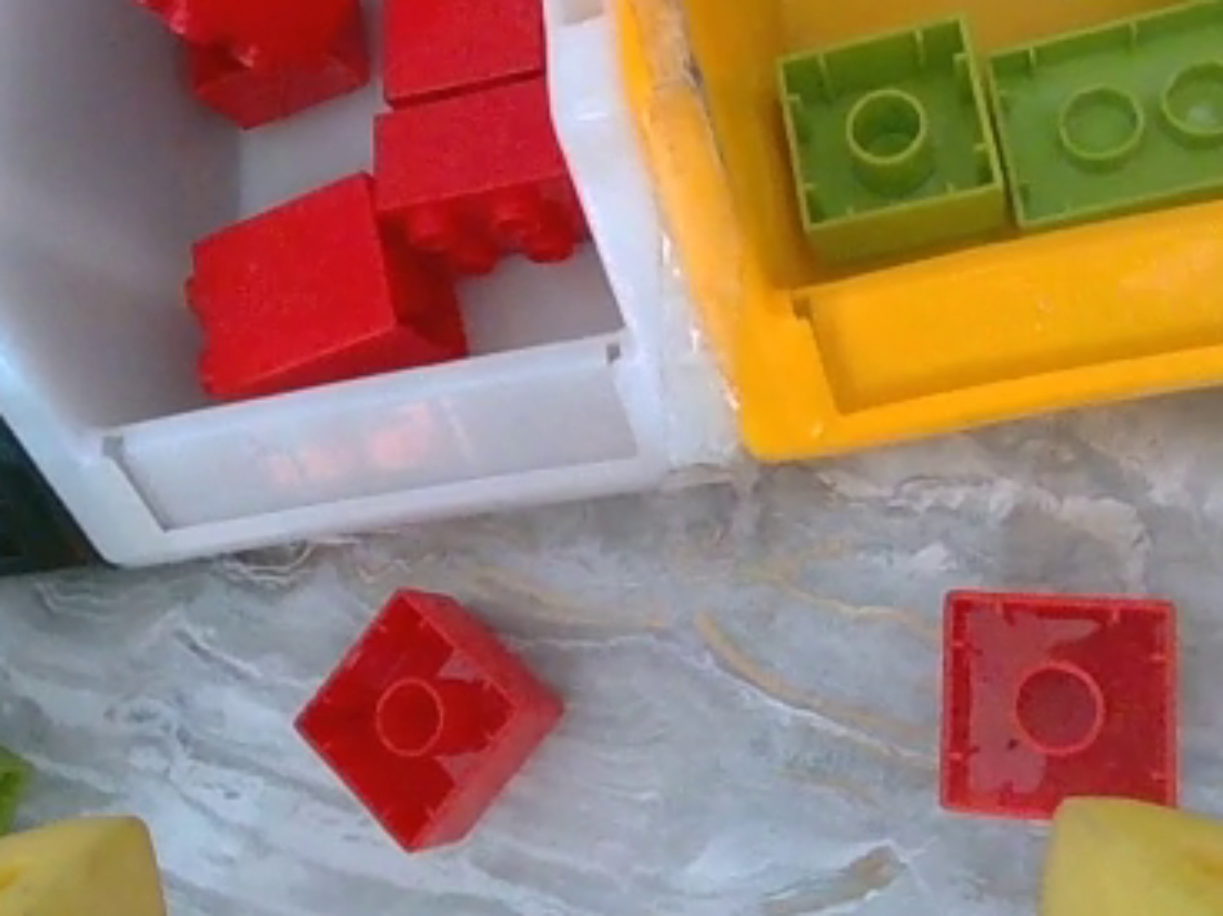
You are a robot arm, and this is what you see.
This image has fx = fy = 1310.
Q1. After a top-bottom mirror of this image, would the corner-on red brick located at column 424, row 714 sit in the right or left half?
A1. left

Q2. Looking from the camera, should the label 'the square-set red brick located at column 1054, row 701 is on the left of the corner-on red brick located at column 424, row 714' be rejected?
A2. yes

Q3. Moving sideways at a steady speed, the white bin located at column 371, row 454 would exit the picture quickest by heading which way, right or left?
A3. left

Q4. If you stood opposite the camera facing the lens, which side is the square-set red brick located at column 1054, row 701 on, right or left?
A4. left

